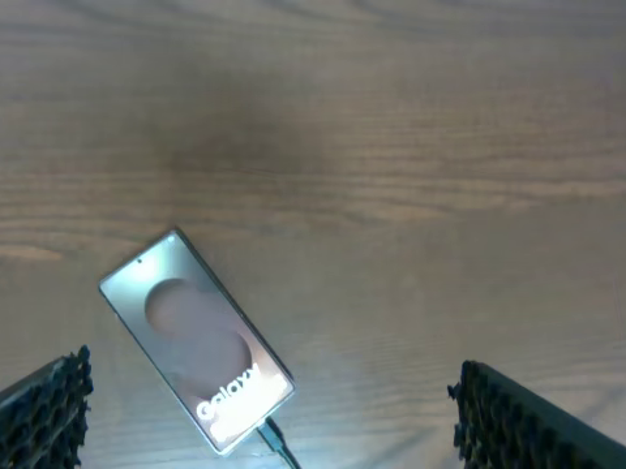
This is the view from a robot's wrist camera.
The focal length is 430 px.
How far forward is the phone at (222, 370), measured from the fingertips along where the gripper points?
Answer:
18.1 cm.
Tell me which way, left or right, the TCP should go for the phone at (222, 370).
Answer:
Left.
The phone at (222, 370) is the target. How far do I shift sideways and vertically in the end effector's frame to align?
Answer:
4.7 cm to the left, 17.0 cm down.
